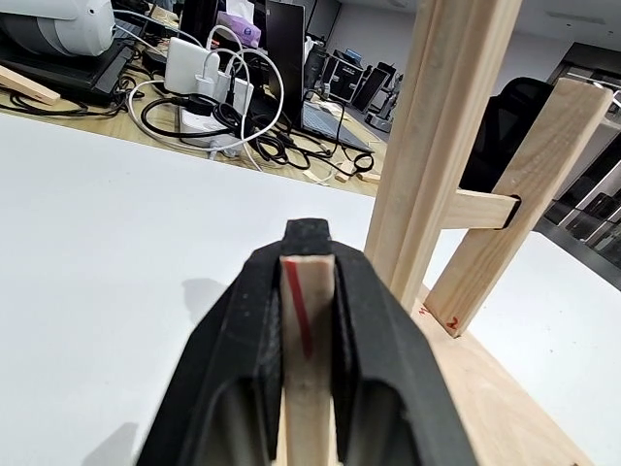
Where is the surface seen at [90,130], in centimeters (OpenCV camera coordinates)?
(-27.2, -13.9, 36.5)

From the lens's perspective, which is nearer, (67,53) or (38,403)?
(38,403)

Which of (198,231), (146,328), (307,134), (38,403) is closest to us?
(38,403)

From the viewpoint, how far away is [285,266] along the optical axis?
0.223 feet

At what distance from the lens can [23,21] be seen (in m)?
0.353

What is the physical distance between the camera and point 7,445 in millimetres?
120

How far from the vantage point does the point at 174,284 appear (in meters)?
0.222

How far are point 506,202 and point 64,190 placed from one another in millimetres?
355

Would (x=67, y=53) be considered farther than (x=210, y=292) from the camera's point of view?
Yes

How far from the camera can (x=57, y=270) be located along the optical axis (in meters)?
0.194

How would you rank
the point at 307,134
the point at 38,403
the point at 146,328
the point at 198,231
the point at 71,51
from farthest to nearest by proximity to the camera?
the point at 307,134
the point at 71,51
the point at 198,231
the point at 146,328
the point at 38,403

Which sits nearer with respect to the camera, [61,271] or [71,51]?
[61,271]

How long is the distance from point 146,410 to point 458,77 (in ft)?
0.695

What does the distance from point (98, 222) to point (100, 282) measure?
0.221 ft

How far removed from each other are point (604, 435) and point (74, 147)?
0.609 meters

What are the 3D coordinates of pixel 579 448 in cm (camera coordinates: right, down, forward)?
(23.3, 17.8, 24.9)

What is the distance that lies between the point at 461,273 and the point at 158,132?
1.396ft

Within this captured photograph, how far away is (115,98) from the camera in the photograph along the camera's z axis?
0.447 meters

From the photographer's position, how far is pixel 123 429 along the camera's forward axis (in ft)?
0.466

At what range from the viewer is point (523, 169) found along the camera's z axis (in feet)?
0.743

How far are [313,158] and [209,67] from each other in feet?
0.863

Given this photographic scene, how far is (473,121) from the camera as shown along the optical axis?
12.1cm

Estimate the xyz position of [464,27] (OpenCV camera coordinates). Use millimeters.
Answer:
(58, -80, 109)
